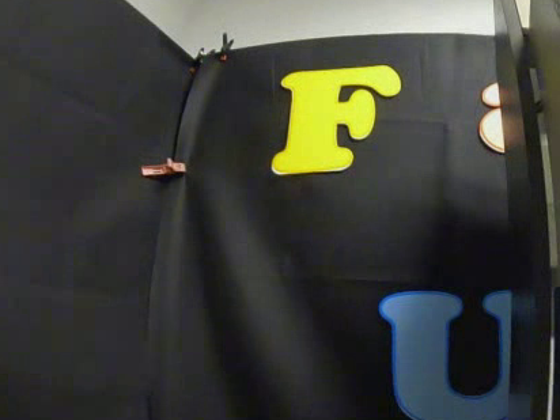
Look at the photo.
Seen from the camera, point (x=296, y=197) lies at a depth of 94.3 centimetres.
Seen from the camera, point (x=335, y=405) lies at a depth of 78.5 centimetres.
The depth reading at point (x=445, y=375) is 74.2 centimetres.
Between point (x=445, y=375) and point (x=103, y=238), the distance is 74.7 centimetres.
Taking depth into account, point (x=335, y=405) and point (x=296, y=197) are 50.1 centimetres apart.
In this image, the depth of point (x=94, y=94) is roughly 83.9 centimetres.
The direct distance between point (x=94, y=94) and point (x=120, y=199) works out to 26.1 centimetres.
